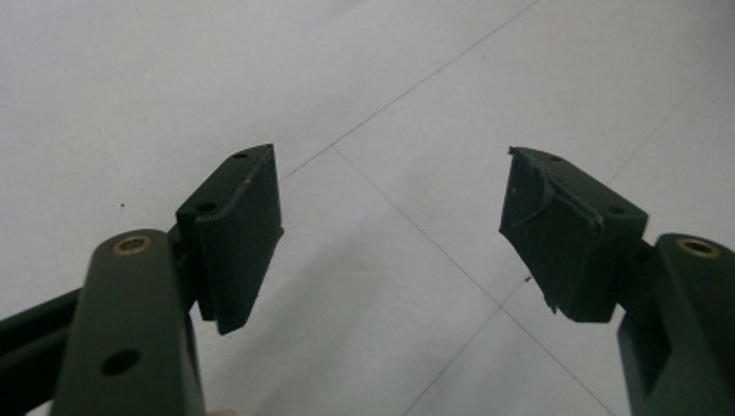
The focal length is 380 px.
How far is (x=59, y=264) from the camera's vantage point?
0.132 metres

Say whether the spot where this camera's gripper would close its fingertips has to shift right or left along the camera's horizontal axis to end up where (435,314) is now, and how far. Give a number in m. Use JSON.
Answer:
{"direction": "right", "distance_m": 0.019}

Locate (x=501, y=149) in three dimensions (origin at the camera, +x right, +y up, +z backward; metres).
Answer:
(0.060, 0.026, -0.167)

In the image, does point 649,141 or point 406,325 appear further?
point 649,141

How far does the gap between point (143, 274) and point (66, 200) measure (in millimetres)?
108

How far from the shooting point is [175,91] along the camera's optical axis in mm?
171

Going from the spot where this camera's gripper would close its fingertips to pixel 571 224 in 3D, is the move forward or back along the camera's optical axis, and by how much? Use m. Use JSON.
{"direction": "back", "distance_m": 0.026}

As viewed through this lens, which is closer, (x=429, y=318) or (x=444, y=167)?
(x=429, y=318)

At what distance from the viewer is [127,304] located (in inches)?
2.38

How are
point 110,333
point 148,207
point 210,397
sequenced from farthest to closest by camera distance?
point 148,207, point 210,397, point 110,333

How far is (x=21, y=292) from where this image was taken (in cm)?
12.7

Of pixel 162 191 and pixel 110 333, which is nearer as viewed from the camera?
pixel 110 333

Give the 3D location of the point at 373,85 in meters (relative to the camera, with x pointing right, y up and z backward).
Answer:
(0.003, 0.059, -0.180)

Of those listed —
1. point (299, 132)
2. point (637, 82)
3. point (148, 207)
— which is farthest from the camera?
point (637, 82)

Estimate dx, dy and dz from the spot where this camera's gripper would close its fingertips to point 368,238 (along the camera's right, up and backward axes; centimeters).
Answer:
(-0.4, -1.6, -3.6)

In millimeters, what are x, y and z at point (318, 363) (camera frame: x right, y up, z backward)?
(-16, -50, -122)

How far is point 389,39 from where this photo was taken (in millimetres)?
195

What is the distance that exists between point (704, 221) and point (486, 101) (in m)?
0.104

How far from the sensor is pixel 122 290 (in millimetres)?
63

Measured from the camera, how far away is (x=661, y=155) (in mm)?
170

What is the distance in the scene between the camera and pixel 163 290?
6.4 cm

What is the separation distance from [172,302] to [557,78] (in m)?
0.196

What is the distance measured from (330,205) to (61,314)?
0.308 ft

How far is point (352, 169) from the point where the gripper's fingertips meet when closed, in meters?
0.052

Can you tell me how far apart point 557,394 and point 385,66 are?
0.509 ft

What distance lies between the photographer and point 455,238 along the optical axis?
14.6 centimetres

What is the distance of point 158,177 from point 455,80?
0.141 m
